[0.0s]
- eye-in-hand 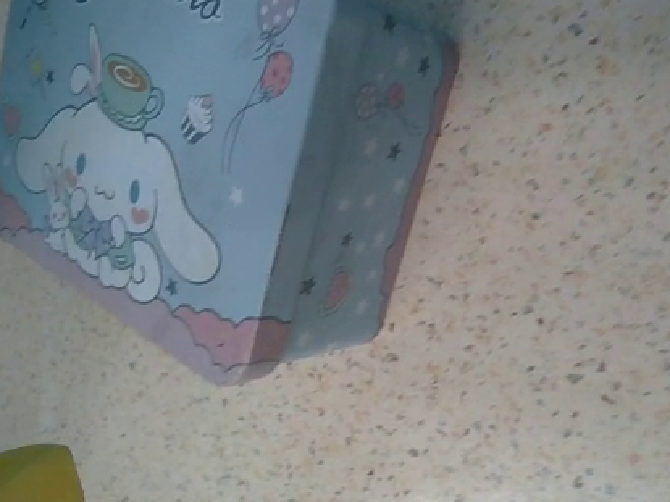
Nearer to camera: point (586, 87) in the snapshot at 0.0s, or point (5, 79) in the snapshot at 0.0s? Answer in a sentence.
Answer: I'd say point (586, 87) in the snapshot at 0.0s.
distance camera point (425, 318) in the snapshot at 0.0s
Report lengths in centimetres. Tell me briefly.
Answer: 23.6 centimetres.
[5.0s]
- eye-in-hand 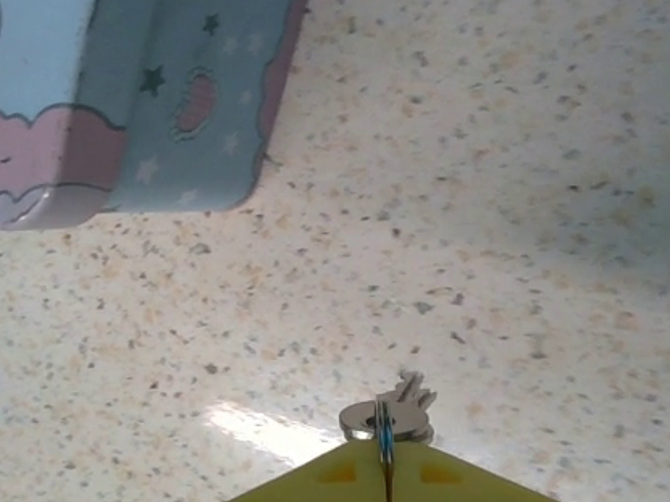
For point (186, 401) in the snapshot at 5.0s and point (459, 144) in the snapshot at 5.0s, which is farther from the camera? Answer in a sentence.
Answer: Point (186, 401) in the snapshot at 5.0s is further away.
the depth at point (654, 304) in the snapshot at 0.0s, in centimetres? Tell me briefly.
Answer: 18.6 centimetres.
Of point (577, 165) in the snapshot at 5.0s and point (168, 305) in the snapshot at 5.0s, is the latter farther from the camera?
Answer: Yes
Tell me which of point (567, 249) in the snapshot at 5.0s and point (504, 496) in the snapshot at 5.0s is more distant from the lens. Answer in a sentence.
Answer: Point (567, 249) in the snapshot at 5.0s is further.
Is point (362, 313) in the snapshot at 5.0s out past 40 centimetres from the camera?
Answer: No
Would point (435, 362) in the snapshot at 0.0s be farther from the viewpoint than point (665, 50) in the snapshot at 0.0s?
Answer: Yes
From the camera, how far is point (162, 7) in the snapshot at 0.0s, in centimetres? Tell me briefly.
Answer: Maybe 20.7 centimetres.
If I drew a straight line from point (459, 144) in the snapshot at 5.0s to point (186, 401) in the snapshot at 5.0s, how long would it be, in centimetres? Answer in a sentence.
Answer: It's about 11.6 centimetres.
